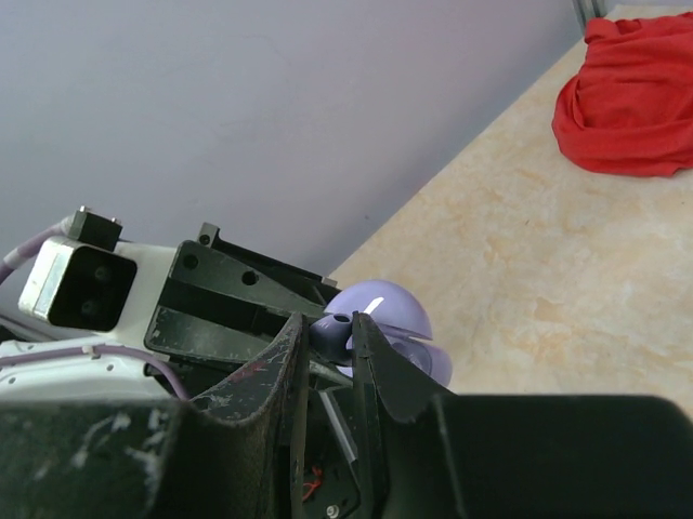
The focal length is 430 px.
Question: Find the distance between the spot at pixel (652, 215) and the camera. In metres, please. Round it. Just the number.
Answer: 0.46

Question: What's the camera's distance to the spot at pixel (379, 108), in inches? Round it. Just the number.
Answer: 27

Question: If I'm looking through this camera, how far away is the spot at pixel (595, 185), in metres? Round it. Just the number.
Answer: 0.52

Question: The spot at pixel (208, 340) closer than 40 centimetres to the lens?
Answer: yes

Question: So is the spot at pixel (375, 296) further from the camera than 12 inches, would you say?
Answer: no

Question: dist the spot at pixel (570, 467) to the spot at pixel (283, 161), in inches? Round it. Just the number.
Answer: 27

